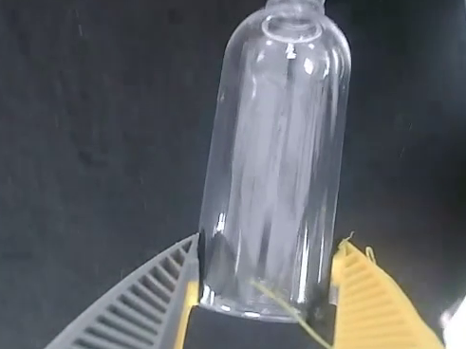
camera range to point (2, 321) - 11 inches.
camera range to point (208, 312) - 9 inches.
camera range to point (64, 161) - 9 inches.
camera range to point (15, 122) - 9 inches.
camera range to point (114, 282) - 10 inches.
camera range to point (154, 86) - 8 inches.
